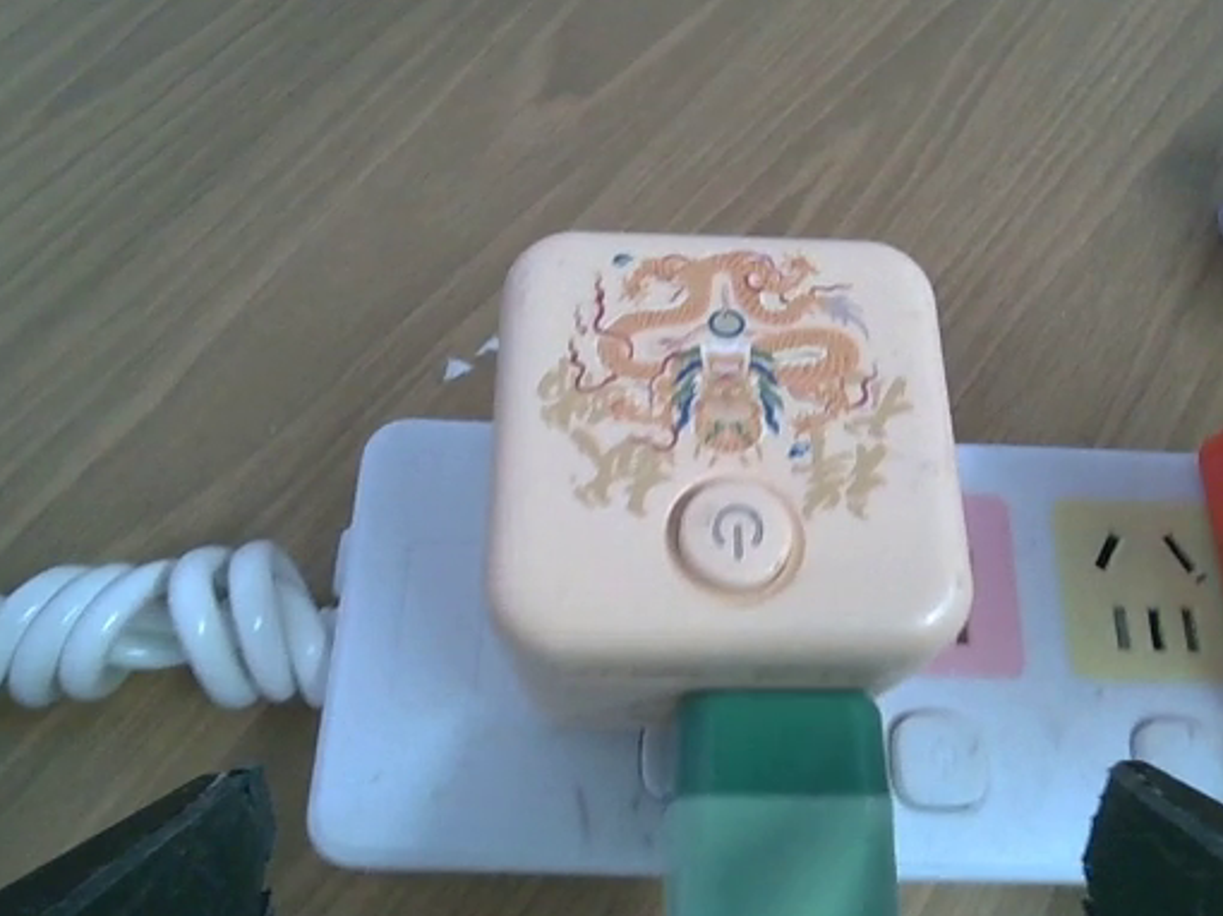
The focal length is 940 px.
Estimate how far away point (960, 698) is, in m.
0.160
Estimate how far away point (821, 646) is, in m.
0.105
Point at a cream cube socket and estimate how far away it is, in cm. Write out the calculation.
Location: (727, 511)
Endpoints: (495, 479), (958, 479)
Span in pixels = 958 - 495 = 463 px
Actual span ≈ 5.4 cm
Distance = focal length × actual span / span in pixels = 940 × 5.4 / 463 = 11.0 cm
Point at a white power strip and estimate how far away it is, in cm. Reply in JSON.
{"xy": [440, 770], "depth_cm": 15.1}
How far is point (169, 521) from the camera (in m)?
0.196
